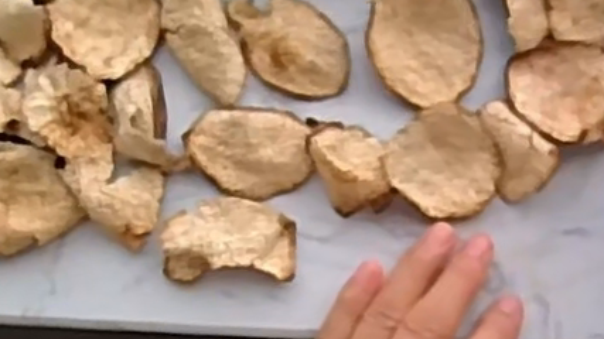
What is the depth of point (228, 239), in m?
0.357
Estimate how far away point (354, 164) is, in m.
0.354
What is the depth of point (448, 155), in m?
0.355
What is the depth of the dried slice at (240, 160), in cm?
36.6
